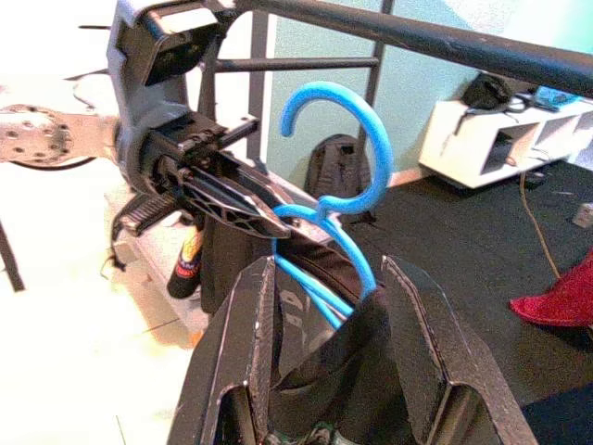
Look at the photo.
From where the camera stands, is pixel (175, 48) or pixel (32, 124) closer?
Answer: pixel (175, 48)
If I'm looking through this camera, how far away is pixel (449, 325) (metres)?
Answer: 0.077
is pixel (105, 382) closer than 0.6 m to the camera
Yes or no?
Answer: No
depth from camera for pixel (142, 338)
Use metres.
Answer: 1.060
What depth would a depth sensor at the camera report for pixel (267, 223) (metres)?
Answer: 0.184
